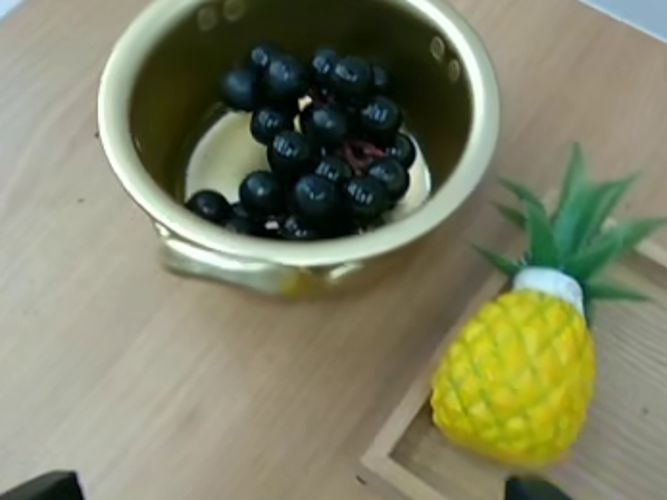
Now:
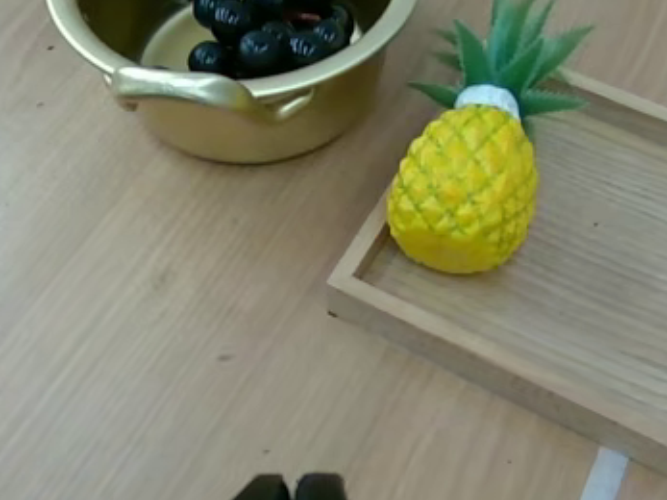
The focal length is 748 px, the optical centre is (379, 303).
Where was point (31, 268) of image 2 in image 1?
[56, 389]
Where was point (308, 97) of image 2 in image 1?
[362, 263]
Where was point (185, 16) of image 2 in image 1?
[239, 118]
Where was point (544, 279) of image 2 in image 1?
[586, 470]
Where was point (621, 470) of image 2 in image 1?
out of view
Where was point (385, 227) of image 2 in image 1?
[427, 406]
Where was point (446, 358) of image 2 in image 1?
out of view
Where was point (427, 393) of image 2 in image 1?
out of view
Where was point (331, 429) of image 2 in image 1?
out of view
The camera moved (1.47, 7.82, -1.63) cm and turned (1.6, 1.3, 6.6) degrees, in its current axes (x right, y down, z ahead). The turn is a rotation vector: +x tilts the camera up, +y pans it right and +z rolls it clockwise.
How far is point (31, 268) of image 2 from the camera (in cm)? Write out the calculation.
Same point in image 1: (56, 389)
Lens distortion: small
With the camera's turn undone = (56, 389) rotated by (-1.6, -1.3, -6.6) degrees = (48, 449)
Shift in y = 449 - 268 = 181 px
Pixels from centre = 449 - 303 = 146 px
Depth = (focal length * move down - pixels from centre * move ahead) / shift = (748 * 7.82 - 146 * (-1.63)) / 181 = (5849.36 - (-237.98)) / 181 = 6087.34 / 181 = 33.6 cm
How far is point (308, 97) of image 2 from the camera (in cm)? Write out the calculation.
Same point in image 1: (362, 263)
Lens distortion: small
With the camera's turn undone = (362, 263) rotated by (-1.6, -1.3, -6.6) degrees = (342, 287)
Shift in y = 287 - 97 = 190 px
Pixels from centre = 287 - 303 = -16 px
Depth = (focal length * move down - pixels from centre * move ahead) / shift = (748 * 7.82 - (-16) * (-1.63)) / 190 = (5849.36 - 26.08) / 190 = 5823.28 / 190 = 30.6 cm
